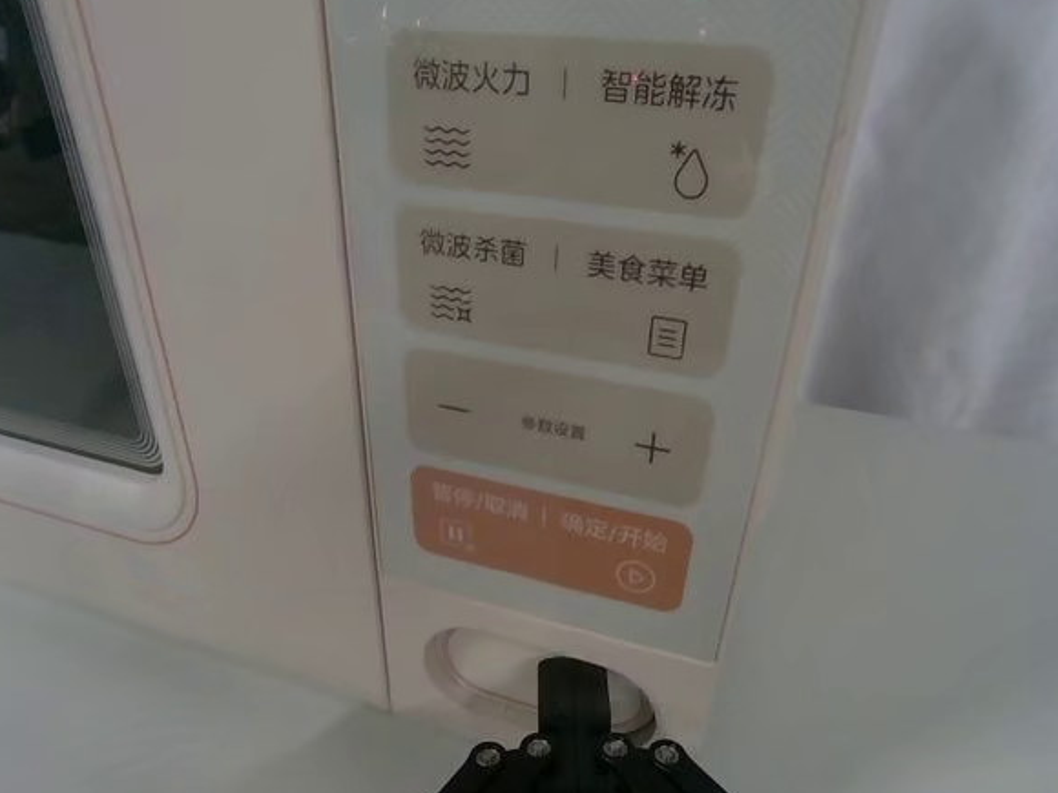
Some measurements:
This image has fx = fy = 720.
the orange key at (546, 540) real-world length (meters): 0.059
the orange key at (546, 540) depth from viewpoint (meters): 0.148
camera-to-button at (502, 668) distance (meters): 0.173
